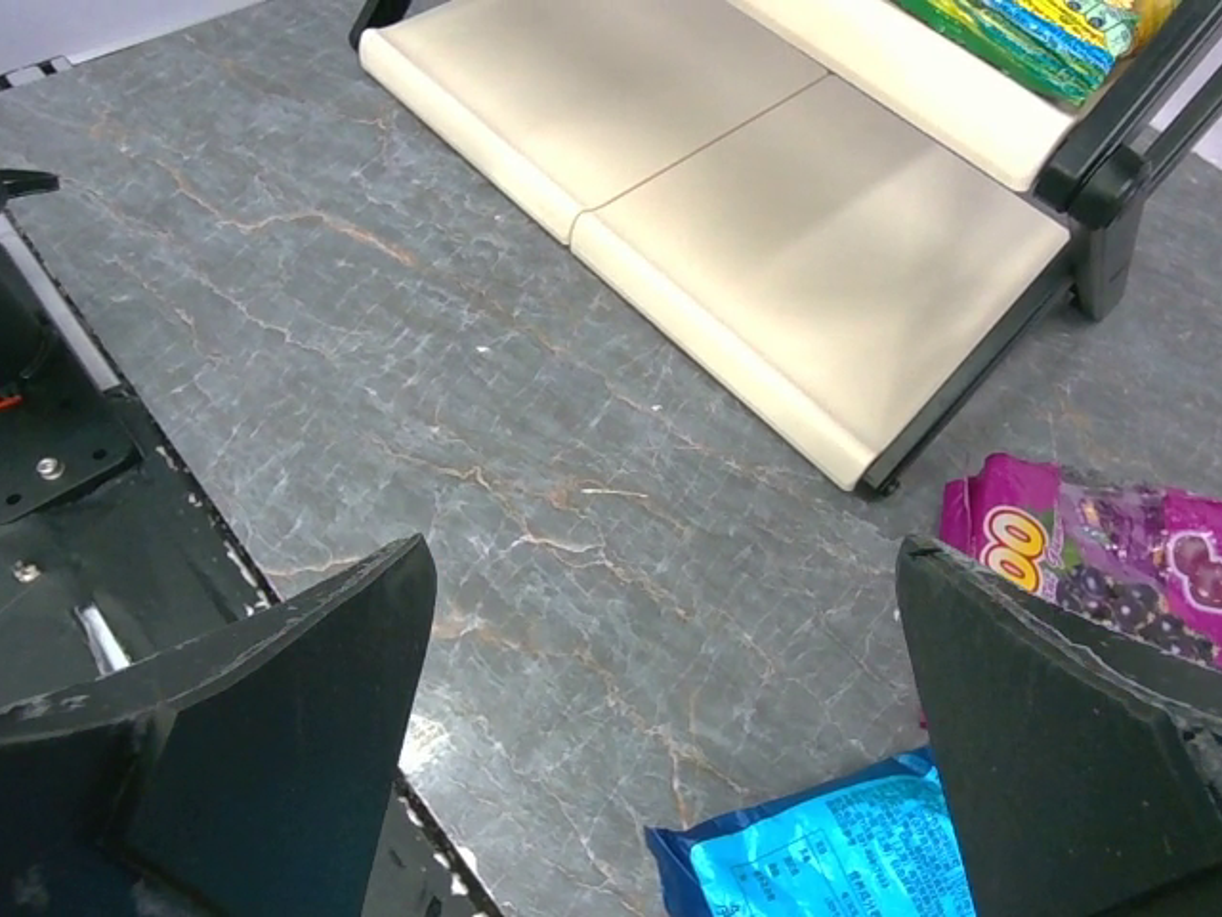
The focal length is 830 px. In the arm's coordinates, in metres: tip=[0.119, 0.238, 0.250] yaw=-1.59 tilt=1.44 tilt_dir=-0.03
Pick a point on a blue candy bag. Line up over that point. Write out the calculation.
Blue candy bag: at (841, 851)
Going straight down, the gripper lands at: (617, 794)
Error right in the image ≈ 0.085 m
Error up in the image ≈ -0.027 m
Image right, in the arm's axes = (cos(yaw), sin(yaw)) = (cos(-1.59), sin(-1.59)) = (-0.019, -1.000)
Image up, in the arm's axes = (-sin(yaw), cos(yaw)) = (1.000, -0.019)
Move = error right × image right + error up × image up = 0.085 × (-0.019, -1.000) + (-0.027) × (1.000, -0.019) = (-0.029, -0.084) m
New position = tip + move = (0.119, 0.238) + (-0.029, -0.084) = (0.090, 0.154) m
Length of the move = √((-0.029)² + (-0.084)²) = 0.089 m
Lined up to begin with (within 0.02 m)? 0.089 ≥ 0.02, so no
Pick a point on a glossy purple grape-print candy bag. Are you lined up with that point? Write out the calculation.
Glossy purple grape-print candy bag: at (1156, 558)
Going straight down, the gripper lands at: (617, 794)
Error right in the image ≈ 0.247 m
Error up in the image ≈ 0.100 m
Image right, in the arm's axes = (cos(yaw), sin(yaw)) = (cos(-1.59), sin(-1.59)) = (-0.019, -1.000)
Image up, in the arm's axes = (-sin(yaw), cos(yaw)) = (1.000, -0.019)
Move = error right × image right + error up × image up = 0.247 × (-0.019, -1.000) + 0.100 × (1.000, -0.019) = (0.095, -0.249) m
New position = tip + move = (0.119, 0.238) + (0.095, -0.249) = (0.214, -0.011) m
Length of the move = √(0.095² + (-0.249)²) = 0.267 m
Lined up (within 0.02 m)? 0.267 ≥ 0.02, so no
